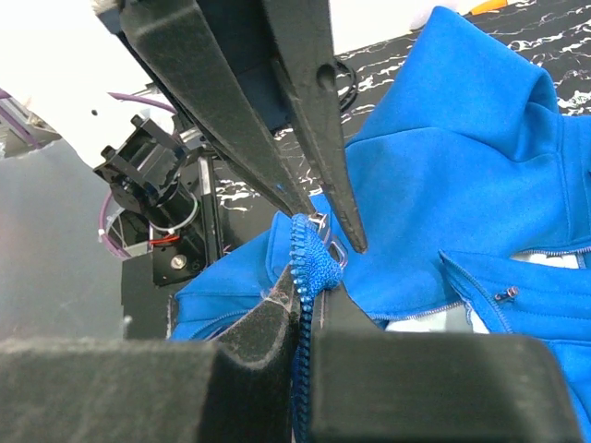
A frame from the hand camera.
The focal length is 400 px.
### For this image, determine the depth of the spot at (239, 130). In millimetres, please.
145 mm

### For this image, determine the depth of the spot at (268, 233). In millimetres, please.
469 mm

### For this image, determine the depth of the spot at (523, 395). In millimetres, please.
29 mm

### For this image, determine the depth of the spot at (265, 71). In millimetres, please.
154 mm

